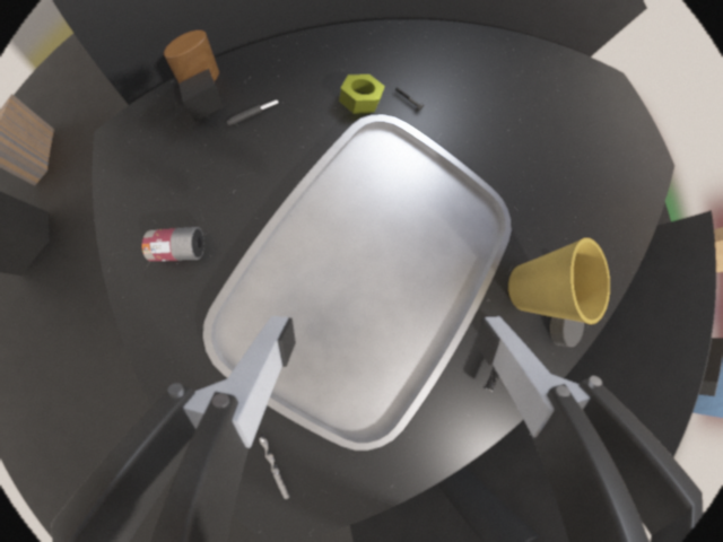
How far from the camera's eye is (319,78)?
0.745 ft

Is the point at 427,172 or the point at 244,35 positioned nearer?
the point at 427,172

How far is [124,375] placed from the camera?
723mm

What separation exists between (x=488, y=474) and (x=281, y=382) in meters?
0.536

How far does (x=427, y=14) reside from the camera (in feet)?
1.342

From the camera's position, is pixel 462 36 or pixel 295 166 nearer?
pixel 295 166

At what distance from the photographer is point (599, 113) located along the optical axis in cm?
34.1

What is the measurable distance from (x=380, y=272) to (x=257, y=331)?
0.357 feet

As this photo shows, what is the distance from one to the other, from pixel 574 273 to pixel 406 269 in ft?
0.553

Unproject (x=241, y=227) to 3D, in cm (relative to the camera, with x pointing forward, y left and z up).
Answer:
(19.9, 10.0, 3.6)

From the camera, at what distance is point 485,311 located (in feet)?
0.738

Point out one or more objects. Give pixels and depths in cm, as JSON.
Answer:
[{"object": "tray", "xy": [365, 281], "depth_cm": 20.7}, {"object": "cup", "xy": [556, 286], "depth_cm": 16.2}, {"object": "plug", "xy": [250, 113], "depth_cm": 20.4}, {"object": "nut", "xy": [364, 87], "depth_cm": 22.4}, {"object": "battery", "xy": [173, 244], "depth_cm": 16.3}, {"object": "cylinder", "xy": [566, 331], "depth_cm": 21.7}]

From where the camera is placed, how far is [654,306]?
0.444 m

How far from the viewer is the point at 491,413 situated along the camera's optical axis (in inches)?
8.48

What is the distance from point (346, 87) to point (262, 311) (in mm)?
217

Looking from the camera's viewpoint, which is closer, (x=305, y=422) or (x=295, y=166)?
(x=305, y=422)

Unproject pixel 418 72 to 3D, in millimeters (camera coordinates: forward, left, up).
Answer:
(249, -70, 242)

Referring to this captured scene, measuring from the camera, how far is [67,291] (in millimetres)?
690
